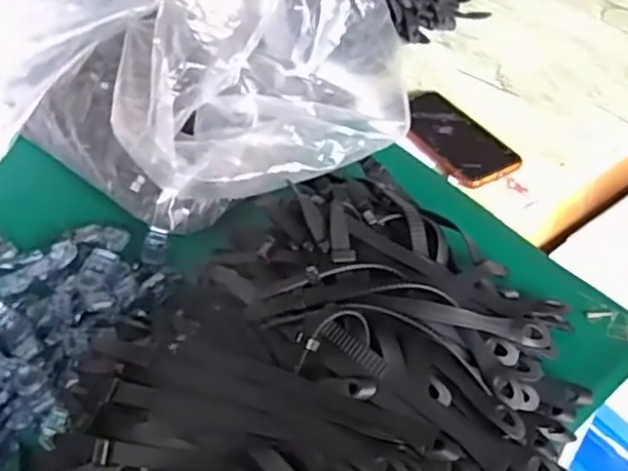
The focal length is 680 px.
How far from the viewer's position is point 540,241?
76.5cm

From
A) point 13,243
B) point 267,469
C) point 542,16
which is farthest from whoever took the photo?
point 542,16

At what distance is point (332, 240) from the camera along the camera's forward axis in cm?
46.6

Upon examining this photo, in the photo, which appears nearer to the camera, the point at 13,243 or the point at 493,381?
the point at 493,381

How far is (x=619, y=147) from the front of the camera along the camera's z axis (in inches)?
29.57

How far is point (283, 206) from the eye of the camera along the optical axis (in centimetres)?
50.7

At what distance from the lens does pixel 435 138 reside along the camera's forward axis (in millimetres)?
747

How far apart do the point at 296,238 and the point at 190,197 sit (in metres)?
0.113

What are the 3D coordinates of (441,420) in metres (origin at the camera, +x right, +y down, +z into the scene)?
(0.079, 0.114, 0.408)

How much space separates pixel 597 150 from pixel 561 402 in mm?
408

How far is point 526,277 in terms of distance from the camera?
526 mm

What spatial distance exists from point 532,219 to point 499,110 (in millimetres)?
160

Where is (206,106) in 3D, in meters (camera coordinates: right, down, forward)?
(-0.088, -0.108, 0.594)

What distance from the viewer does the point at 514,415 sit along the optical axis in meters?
0.417

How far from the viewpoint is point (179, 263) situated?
56.4 centimetres

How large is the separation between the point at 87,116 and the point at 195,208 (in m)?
0.143

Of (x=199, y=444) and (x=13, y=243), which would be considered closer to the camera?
(x=199, y=444)

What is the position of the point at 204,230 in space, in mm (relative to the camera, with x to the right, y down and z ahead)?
(-88, -4, 577)

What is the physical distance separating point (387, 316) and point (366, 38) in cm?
30.7

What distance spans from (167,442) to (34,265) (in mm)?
217

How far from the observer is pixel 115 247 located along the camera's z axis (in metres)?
0.562

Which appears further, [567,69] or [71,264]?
[567,69]

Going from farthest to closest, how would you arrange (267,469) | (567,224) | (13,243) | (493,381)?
(567,224)
(13,243)
(493,381)
(267,469)
